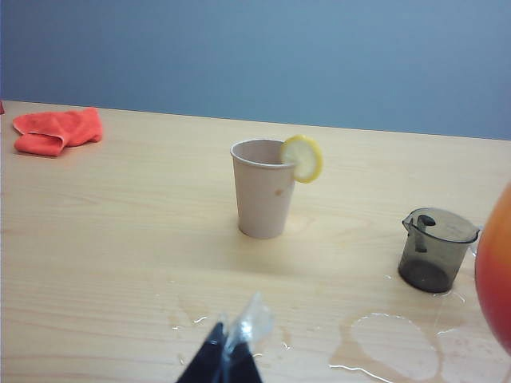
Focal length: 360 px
Left/right direction to push the red cloth seen at 46,131 to the beige cup: right.
Pushing the red cloth seen at 46,131 to the beige cup moves it, in depth from the camera, closer
